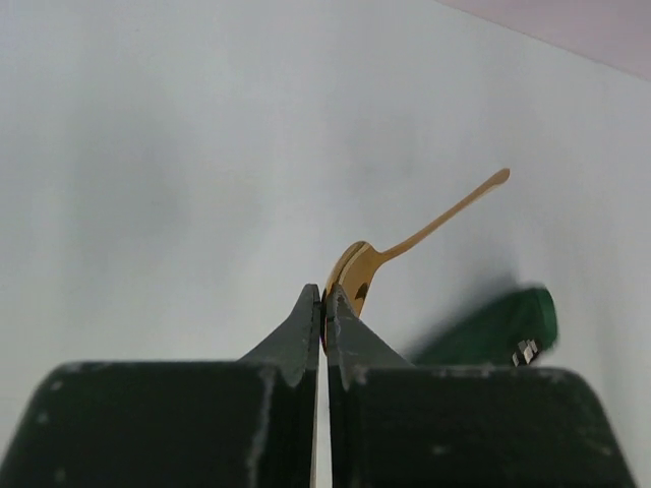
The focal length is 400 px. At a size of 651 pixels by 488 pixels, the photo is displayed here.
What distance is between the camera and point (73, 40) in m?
0.259

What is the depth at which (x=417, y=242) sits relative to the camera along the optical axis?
375 millimetres

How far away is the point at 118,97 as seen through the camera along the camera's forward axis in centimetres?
27.0

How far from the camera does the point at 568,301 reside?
1.536ft

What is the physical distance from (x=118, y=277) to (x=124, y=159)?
0.264ft

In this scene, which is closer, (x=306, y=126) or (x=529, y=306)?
(x=306, y=126)

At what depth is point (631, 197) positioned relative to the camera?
1.766 ft

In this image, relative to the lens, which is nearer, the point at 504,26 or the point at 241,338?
the point at 241,338

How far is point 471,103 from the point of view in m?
0.413

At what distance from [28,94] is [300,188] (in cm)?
18.9

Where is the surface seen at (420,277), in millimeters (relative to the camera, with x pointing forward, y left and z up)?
(375, -86, -28)

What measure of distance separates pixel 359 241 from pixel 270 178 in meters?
0.094

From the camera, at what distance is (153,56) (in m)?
0.280

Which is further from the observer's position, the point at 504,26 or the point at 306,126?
the point at 504,26

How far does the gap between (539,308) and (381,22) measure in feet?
1.042

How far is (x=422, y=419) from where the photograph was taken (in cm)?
3.1

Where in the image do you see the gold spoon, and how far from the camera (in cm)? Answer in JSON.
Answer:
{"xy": [407, 244], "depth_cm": 37.0}

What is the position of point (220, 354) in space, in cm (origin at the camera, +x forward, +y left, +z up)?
(29.2, 8.0, -7.9)
